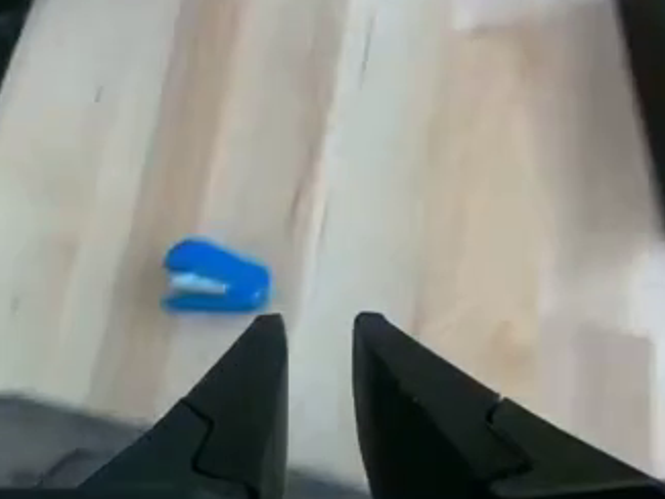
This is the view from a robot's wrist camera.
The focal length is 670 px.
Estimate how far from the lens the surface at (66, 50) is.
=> The depth is 28.1 cm.
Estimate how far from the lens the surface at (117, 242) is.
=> The depth is 25.6 cm.
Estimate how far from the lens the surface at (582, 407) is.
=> The depth is 25.2 cm.
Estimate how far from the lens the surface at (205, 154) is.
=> The depth is 27.1 cm.
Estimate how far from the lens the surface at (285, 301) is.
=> The depth is 25.5 cm.
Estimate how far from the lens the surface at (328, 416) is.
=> The depth is 24.3 cm.
